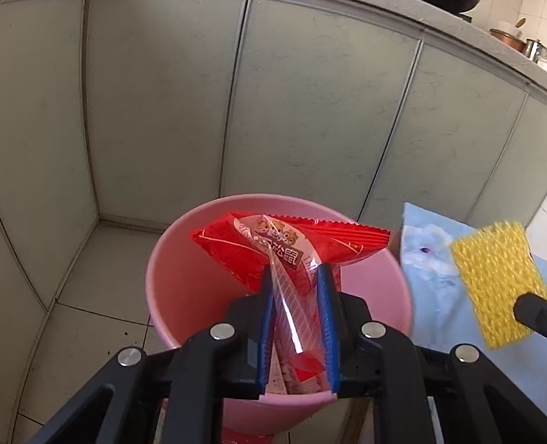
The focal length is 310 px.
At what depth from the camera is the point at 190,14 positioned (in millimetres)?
517

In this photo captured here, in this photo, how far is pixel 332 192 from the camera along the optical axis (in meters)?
0.807

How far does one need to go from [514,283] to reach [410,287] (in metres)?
0.127

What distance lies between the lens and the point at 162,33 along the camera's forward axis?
540 millimetres

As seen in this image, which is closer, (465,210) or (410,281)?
(410,281)

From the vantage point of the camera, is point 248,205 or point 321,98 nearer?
point 248,205

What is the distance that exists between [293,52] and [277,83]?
0.253ft

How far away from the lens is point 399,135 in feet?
2.293

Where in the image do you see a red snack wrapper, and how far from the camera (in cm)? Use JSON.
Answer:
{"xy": [291, 248], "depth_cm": 12.7}

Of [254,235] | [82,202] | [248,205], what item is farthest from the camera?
[82,202]

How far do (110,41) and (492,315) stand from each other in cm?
79.4

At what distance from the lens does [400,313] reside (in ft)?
0.765

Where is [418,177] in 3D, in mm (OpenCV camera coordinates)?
(403, -119, 778)

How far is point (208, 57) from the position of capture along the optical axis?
581 millimetres

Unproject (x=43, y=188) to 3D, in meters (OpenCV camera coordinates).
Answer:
(-0.512, -0.060, 0.534)

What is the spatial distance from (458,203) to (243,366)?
97.2 cm

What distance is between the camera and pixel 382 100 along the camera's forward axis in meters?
0.643

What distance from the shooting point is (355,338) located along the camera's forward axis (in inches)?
3.01

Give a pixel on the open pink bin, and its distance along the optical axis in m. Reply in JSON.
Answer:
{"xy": [182, 282], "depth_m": 0.277}
